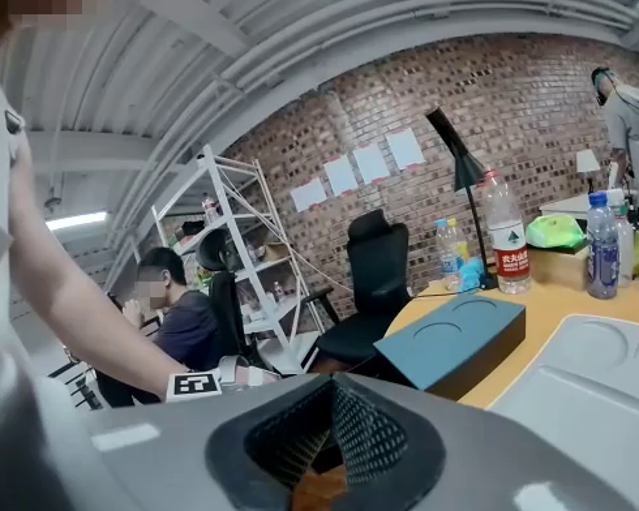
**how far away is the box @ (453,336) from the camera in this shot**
Approx. 0.259 m.

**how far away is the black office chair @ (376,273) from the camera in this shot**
Approx. 1.281 m.

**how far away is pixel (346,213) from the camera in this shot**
Approx. 1.690 m.

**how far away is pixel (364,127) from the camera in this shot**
Approx. 1.492 m.

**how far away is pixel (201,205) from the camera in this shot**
Approx. 1.911 m.

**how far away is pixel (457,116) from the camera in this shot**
Approx. 1.201 m.

